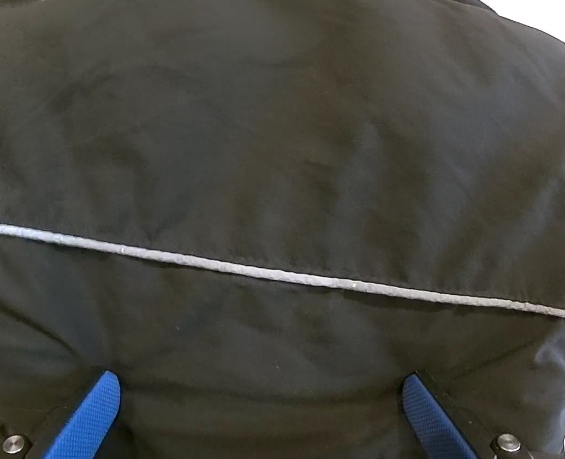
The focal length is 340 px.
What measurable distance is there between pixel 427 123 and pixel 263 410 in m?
0.131

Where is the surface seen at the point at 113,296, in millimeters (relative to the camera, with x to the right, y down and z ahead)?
(-62, 23, 111)

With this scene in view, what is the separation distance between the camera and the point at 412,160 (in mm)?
125

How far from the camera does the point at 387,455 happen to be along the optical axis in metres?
0.111

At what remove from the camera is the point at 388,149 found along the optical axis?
12.4 cm

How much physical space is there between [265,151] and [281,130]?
0.035 feet

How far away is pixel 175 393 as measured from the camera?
109mm

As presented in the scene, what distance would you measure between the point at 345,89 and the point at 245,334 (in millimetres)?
102

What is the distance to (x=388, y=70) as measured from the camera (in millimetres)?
128

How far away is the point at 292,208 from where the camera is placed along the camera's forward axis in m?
0.119

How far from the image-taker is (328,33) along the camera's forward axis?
0.131 metres

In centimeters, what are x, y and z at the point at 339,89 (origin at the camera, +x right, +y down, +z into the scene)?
(2.3, -5.7, 12.7)

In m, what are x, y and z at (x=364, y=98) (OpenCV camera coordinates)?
(0.033, -0.053, 0.126)

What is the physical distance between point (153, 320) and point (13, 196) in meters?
0.088

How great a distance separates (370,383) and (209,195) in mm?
93

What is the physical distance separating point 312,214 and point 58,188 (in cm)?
10.2

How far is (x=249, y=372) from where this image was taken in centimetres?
11.1

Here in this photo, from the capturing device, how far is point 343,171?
123 mm
